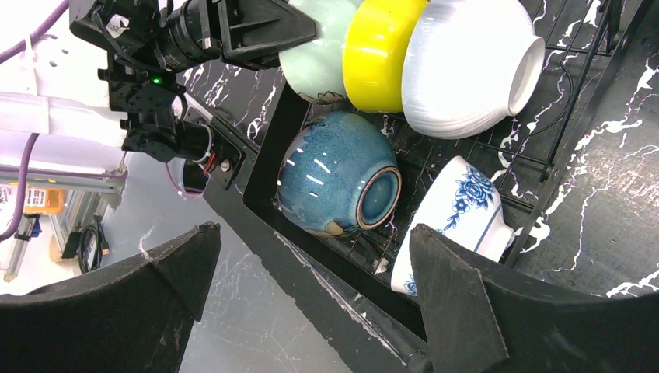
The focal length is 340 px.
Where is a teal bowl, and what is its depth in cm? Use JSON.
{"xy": [335, 183], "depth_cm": 27.1}
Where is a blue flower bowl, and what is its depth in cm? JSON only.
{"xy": [458, 225], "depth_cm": 21.5}
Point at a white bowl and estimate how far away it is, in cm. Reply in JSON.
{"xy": [466, 66], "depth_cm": 21.9}
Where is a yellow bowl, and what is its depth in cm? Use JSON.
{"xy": [381, 50], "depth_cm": 26.6}
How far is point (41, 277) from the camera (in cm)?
114.0
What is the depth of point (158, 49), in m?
0.354
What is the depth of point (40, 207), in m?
0.904
